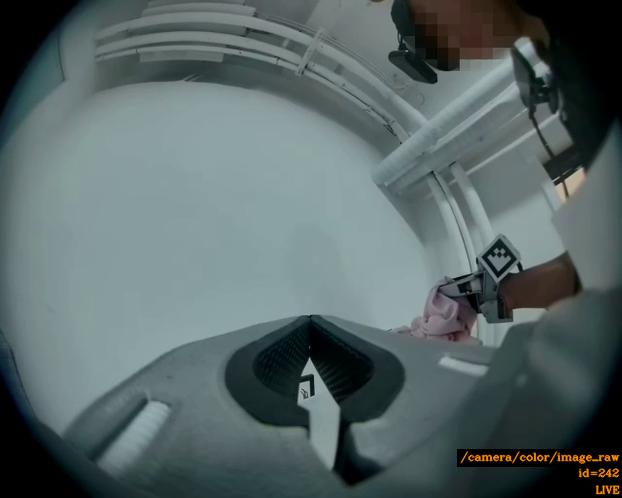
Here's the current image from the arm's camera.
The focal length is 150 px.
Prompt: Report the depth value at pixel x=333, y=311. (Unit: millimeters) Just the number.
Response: 513

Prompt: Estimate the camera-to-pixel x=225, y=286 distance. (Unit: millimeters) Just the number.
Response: 379

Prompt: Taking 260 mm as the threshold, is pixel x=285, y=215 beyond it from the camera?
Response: Yes

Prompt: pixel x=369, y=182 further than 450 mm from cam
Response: Yes

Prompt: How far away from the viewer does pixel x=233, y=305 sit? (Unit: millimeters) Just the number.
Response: 374

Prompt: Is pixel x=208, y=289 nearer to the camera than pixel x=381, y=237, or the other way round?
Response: pixel x=208, y=289

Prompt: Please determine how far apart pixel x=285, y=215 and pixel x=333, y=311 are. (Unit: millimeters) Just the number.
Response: 403

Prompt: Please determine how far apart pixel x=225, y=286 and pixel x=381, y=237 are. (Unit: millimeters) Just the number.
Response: 785

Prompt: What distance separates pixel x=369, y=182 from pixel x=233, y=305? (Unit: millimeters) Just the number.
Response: 1054

